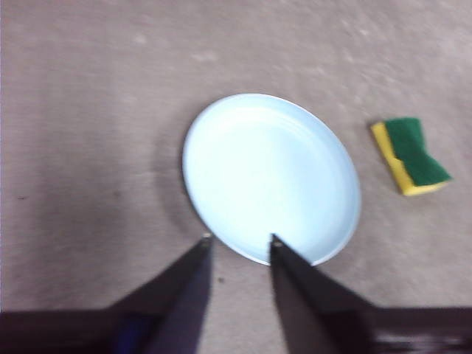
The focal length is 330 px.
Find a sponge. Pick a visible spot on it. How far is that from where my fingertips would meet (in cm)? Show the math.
Where the fingertips would meet: at (241, 245), depth ≈ 13.3 cm
Sponge: at (418, 175), depth ≈ 42.1 cm
Ahead = object depth - fingertip depth = 42.1 - 13.3 = 28.8 cm
Right of the fingertips ≈ 22.1 cm
Down from the fingertips ≈ -3.0 cm
Total distance = √(ahead² + right² + down²) = √(28.8² + 22.1² + (-3.0)²) = 36.4 cm
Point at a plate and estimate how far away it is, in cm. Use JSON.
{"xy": [268, 171], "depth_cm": 37.5}
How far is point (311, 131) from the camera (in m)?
0.408
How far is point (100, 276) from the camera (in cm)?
27.3
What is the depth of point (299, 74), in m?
0.479
